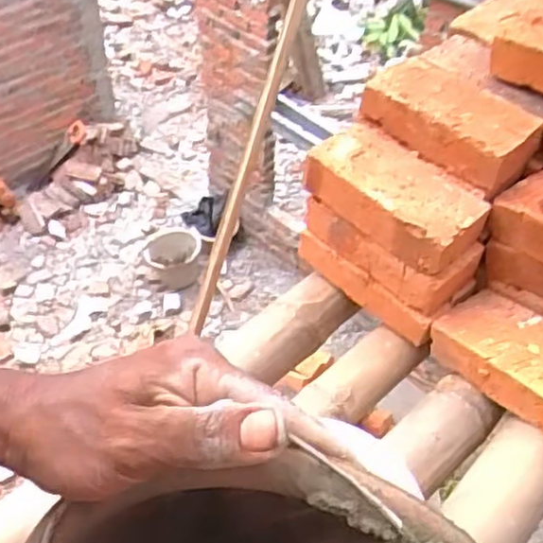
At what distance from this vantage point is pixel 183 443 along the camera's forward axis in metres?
0.274

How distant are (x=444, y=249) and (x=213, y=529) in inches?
11.66

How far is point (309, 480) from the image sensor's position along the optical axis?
11.07 inches

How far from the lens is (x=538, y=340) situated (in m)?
0.607

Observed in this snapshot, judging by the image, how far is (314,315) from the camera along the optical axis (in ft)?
2.279

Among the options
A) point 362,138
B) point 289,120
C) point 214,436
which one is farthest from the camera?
point 289,120

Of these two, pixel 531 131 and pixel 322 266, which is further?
pixel 322 266

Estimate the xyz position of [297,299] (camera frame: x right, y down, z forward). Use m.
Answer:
(0.026, 0.028, 0.709)

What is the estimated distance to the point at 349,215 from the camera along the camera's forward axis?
2.142ft

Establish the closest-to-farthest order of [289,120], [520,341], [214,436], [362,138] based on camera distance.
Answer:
[214,436] → [520,341] → [362,138] → [289,120]

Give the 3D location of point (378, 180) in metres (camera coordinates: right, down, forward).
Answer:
(0.097, -0.082, 0.631)

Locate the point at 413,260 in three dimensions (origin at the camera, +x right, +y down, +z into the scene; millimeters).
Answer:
(126, -10, 617)

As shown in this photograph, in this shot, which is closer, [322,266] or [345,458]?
[345,458]

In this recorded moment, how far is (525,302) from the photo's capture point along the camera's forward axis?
65.6 cm

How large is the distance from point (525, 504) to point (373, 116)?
14.86 inches

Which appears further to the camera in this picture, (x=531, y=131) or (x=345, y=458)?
(x=531, y=131)

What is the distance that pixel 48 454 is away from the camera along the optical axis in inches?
11.16

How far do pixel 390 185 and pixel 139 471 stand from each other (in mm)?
414

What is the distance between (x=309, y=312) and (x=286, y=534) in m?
0.260

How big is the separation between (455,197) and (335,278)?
14.6 centimetres

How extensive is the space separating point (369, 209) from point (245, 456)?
0.392 m

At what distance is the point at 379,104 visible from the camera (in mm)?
671

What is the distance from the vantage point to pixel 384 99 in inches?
26.22
